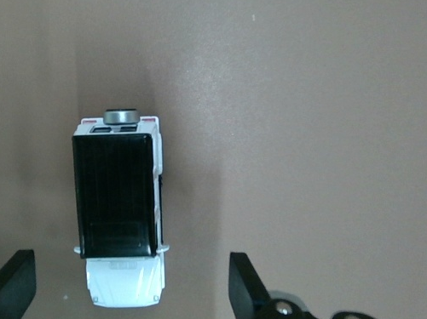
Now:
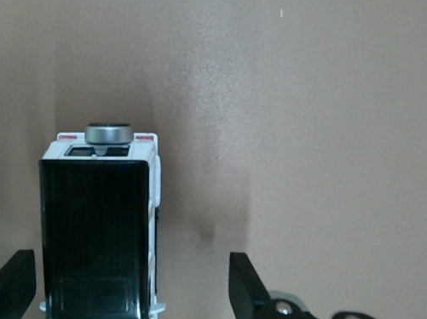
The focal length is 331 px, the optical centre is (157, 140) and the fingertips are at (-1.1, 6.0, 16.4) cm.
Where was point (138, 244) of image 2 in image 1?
[146, 196]
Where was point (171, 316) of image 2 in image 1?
[174, 258]
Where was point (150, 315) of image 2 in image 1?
[158, 252]
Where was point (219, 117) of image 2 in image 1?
[207, 102]
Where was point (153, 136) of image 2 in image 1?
[155, 118]
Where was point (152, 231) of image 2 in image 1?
[157, 191]
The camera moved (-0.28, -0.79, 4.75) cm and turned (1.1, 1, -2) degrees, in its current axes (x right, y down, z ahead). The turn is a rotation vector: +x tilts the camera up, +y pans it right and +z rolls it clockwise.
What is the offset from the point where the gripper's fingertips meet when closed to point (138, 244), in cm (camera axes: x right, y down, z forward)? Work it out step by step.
Same point in image 1: (146, 196)
Lens distortion: small
Corrected for the turn = (146, 196) rotated by (-1.1, -1, 2) degrees = (138, 202)
Parallax in y = 202 - 244 = -42 px
Pixels from centre = 202 - 140 = 62 px
Depth = (focal length · move down - pixels from centre · move ahead) / parallax = (331 · (-0.79) - 62 · 4.75) / (-42) = (-261.49 - 294.5) / (-42) = -555.99 / (-42) = 13.2 cm
Right of the camera = (x - centre x) · depth / focal length = (138 - 157) · 13.2 / 331 = -0.8 cm
Down from the camera = (y - centre y) · depth / focal length = (244 - 140) · 13.2 / 331 = 4.1 cm
From the fingertips = (right, down, depth) - fingertips = (-0.8, 4.1, 13.2) - (-1.1, 6.0, 16.4) = (0.3, -1.9, -3.2) cm
Would closing now pinch that exact spot? no
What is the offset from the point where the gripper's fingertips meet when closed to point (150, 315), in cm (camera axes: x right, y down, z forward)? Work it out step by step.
Same point in image 1: (158, 252)
Lens distortion: small
Corrected for the turn = (158, 252) rotated by (-1.1, -1, 2) degrees = (148, 259)
Parallax in y = 259 - 315 = -56 px
Pixels from centre = 259 - 140 = 119 px
Depth = (focal length · move down - pixels from centre · move ahead) / parallax = (331 · (-0.79) - 119 · 4.75) / (-56) = (-261.49 - 565.25) / (-56) = -826.74 / (-56) = 14.8 cm
Right of the camera = (x - centre x) · depth / focal length = (150 - 157) · 14.8 / 331 = -0.3 cm
Down from the camera = (y - centre y) · depth / focal length = (315 - 140) · 14.8 / 331 = 7.8 cm
From the fingertips = (right, down, depth) - fingertips = (-0.3, 7.8, 14.8) - (-1.1, 6.0, 16.4) = (0.8, 1.8, -1.6) cm
Would closing now pinch that exact spot? maybe
